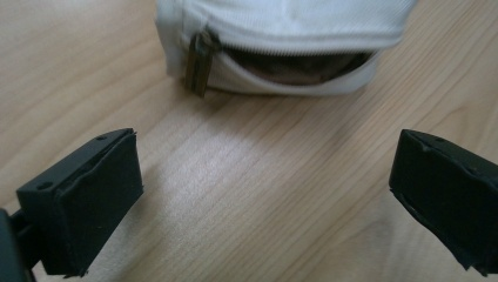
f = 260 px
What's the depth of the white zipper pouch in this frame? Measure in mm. 86
